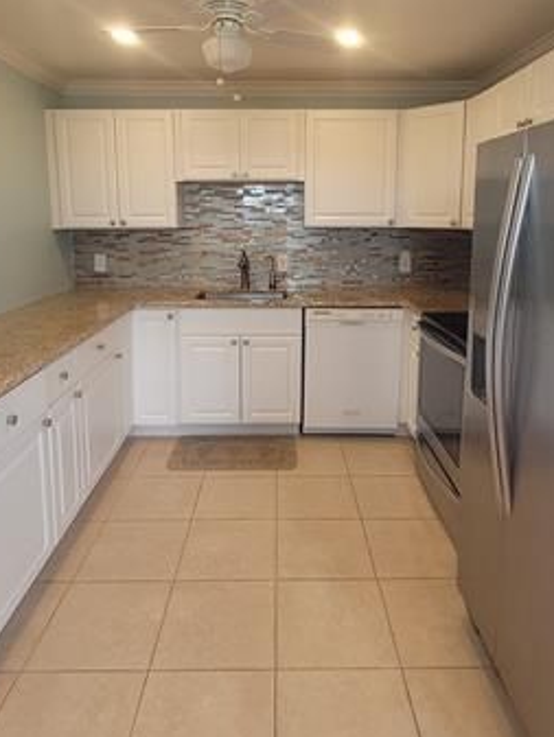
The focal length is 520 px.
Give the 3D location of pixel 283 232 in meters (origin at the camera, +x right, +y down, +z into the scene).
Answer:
(0.05, -0.99, 3.54)

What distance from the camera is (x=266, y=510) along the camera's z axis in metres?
2.63

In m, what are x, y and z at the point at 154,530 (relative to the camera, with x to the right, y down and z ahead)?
(-0.55, 0.69, 2.49)

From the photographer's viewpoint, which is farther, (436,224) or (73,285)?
(73,285)

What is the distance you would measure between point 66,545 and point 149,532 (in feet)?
1.13

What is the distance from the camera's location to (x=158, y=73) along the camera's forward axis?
2969 mm

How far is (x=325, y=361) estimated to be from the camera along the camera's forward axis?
323 centimetres

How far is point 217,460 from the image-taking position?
10.3 ft

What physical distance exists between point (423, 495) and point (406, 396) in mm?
686

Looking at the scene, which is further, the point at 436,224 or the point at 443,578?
the point at 436,224

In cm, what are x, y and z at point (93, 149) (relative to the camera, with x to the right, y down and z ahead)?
(-117, -142, 313)

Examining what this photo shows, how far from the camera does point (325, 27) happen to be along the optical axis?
86.4 inches

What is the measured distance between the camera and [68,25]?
222cm

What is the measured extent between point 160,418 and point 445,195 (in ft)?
7.35

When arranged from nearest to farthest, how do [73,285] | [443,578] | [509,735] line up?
[509,735] < [443,578] < [73,285]

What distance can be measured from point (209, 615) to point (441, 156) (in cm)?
264

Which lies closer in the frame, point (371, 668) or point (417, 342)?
point (371, 668)

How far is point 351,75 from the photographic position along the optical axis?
9.88 ft

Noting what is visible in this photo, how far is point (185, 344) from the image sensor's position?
10.5 ft

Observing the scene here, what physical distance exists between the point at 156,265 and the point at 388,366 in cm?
175

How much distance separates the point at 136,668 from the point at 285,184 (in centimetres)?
279

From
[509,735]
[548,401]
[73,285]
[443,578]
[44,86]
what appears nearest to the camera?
[548,401]

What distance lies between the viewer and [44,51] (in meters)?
2.59
